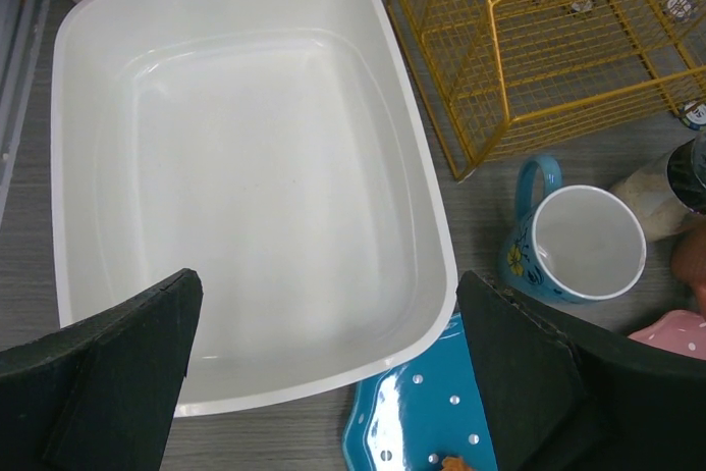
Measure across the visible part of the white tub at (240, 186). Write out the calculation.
Real size: about 27.8 cm
Opposite edges: (52, 208), (435, 175)
Size in the image = sqrt((435 - 52)^2 + (208 - 175)^2) = 384 px
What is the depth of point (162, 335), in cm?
11.3
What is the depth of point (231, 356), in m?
0.365
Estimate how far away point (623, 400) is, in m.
0.068
